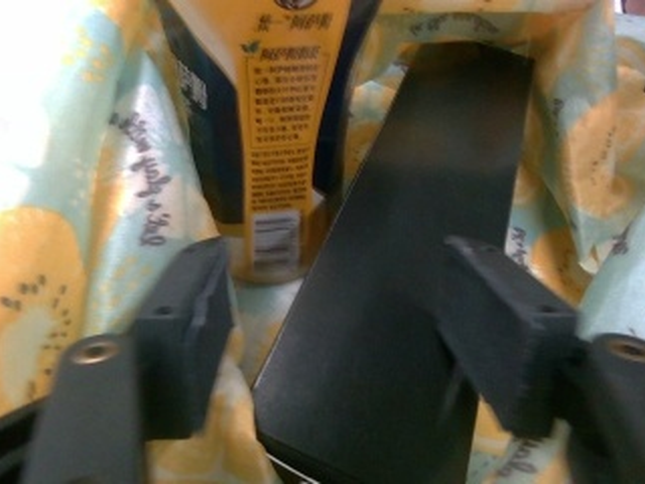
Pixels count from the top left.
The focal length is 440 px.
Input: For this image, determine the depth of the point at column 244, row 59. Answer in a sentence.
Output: The distance from the camera to the point at column 244, row 59 comes out to 9.8 centimetres.
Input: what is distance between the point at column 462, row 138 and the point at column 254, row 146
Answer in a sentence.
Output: The point at column 462, row 138 and the point at column 254, row 146 sit about 8.0 centimetres from each other.
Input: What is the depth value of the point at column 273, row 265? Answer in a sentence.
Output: The distance from the camera to the point at column 273, row 265 comes out to 15.9 centimetres.
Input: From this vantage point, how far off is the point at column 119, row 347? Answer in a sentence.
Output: In this image, the depth of the point at column 119, row 347 is roughly 6.6 centimetres.
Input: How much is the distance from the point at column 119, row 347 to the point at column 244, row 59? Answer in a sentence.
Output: distance from the point at column 119, row 347 to the point at column 244, row 59 is roughly 6.7 centimetres
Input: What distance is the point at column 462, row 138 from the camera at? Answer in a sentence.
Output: Judging by eye, the point at column 462, row 138 is 15.9 centimetres from the camera.
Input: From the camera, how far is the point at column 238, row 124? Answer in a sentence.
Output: From the viewpoint of this photo, the point at column 238, row 124 is 11.2 centimetres away.
